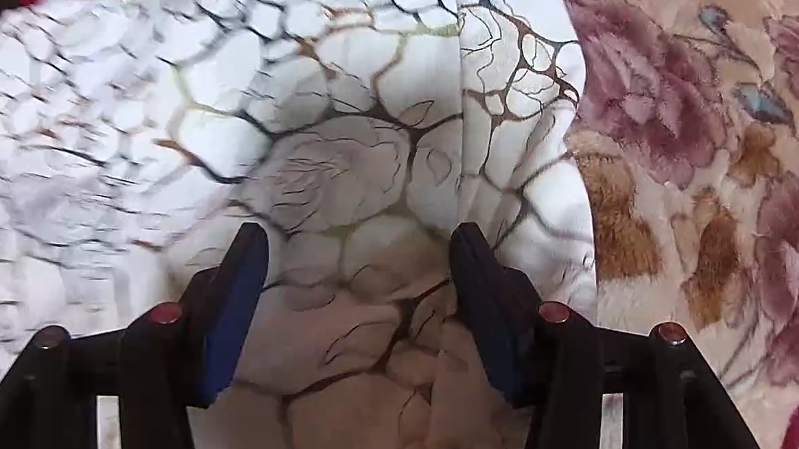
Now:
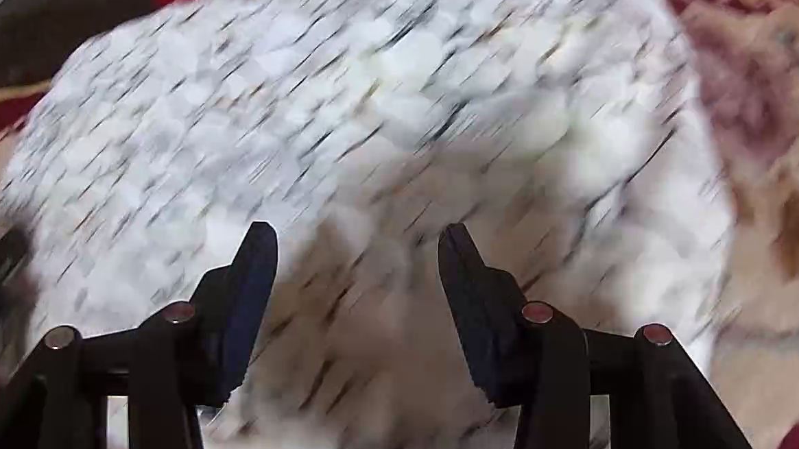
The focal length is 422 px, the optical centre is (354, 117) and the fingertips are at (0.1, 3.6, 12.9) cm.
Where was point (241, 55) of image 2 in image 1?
[68, 66]
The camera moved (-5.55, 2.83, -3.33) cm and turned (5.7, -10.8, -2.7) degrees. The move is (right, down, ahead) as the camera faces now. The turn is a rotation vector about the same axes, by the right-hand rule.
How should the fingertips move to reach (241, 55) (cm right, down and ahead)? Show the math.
In image 1: (68, 66)
Lens distortion: too large to triangulate
Depth ≈ 28.9 cm
Right of the camera ≈ -8.1 cm
Down from the camera ≈ -4.5 cm
From the fingertips = (right, down, depth) - fingertips = (-8.1, -4.5, 28.9) - (0.1, 3.6, 12.9) = (-8.2, -8.1, 16.0) cm
Between the fingers? no
